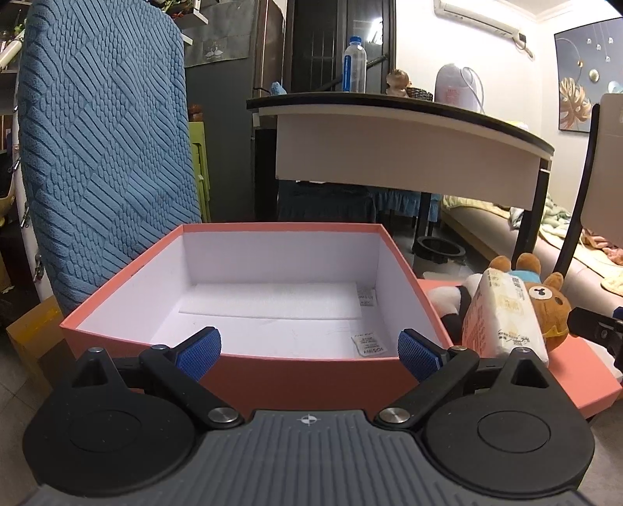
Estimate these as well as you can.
Q: how far away is the spot at (80, 391) from the camera in this shot
A: 2.2 inches
Q: Between the spot at (102, 245) and the spot at (445, 415), what's closest to the camera?
A: the spot at (445, 415)
Q: what's the real distance the spot at (445, 415) to the spot at (80, 391)
A: 3.7 inches
Q: Find which of the spot at (164, 166) and the spot at (465, 106) lies farther from the camera.
A: the spot at (465, 106)
